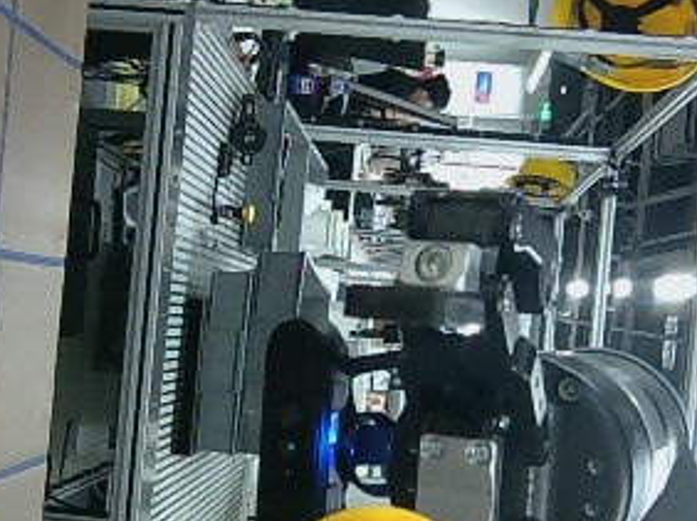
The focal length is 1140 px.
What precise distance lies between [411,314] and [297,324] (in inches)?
5.66

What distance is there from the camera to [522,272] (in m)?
0.284

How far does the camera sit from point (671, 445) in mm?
428

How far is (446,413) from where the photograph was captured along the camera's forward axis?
27.5 centimetres

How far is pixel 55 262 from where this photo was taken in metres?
1.365

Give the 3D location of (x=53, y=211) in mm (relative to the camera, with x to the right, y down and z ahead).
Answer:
(-346, -58, 1342)

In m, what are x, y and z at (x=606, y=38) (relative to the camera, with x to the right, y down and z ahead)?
(0.434, -0.373, 1.954)

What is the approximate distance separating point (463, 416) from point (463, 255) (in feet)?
0.158

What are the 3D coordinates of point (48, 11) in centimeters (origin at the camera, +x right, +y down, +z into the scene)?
(-33.3, -27.6, 128.2)

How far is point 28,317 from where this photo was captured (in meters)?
1.289

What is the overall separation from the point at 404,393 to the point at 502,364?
0.092 ft

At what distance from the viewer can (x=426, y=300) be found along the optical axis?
0.754 feet

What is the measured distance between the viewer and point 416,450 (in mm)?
275

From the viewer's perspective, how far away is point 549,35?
1912 millimetres

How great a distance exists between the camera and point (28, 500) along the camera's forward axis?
1.326 metres
